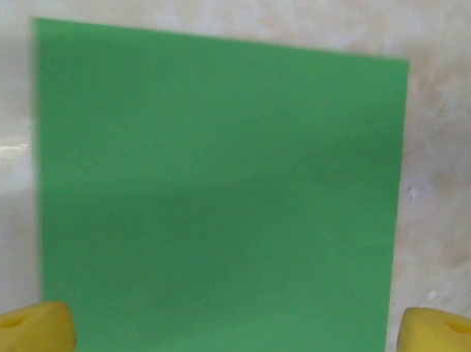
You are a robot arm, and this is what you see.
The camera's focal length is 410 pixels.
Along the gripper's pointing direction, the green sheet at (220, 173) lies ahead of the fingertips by 112 millimetres.
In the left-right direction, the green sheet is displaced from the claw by 8 millimetres left.
